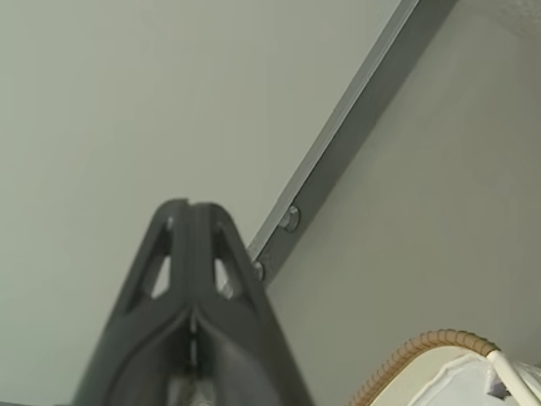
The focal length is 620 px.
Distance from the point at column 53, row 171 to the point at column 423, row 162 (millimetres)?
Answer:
419mm
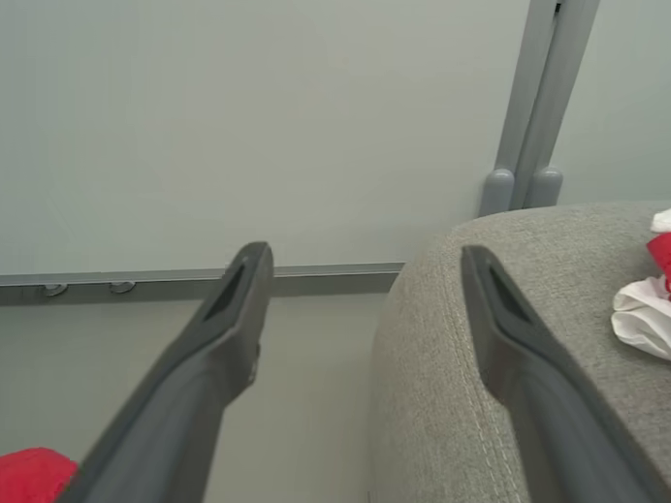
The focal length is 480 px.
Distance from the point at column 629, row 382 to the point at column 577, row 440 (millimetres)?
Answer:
195mm
